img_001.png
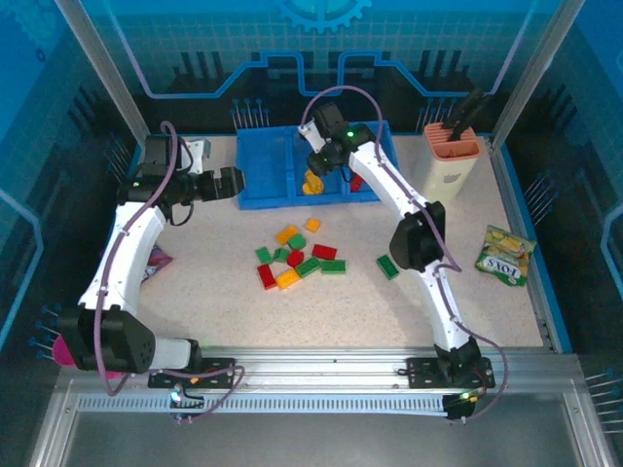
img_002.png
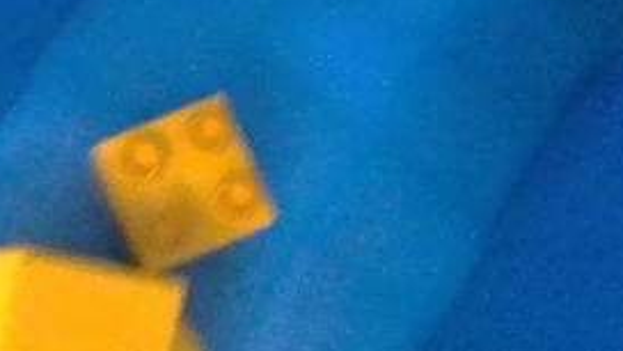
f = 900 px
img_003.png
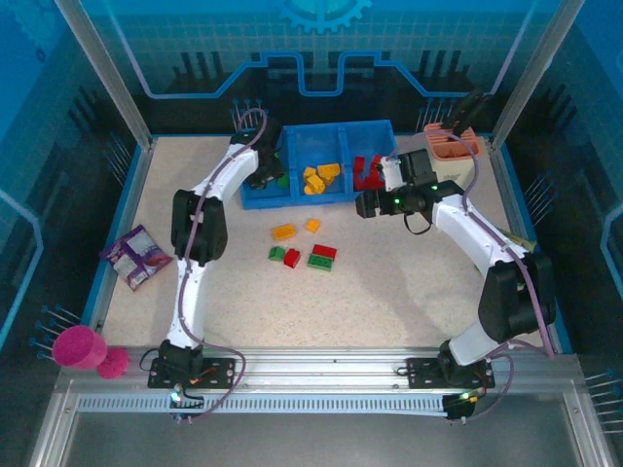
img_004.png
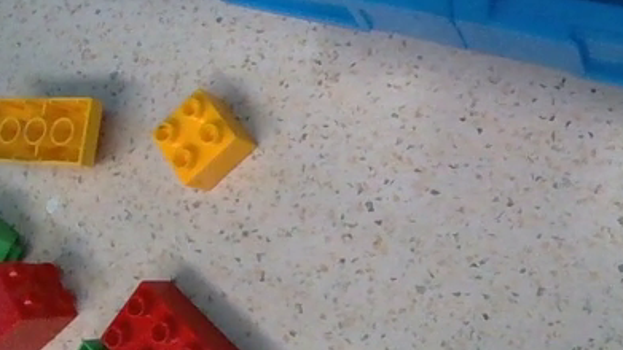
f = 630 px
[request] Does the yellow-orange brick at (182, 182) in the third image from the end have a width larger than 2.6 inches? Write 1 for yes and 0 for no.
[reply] 0
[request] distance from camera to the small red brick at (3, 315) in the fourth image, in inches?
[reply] Looks like 10 inches.
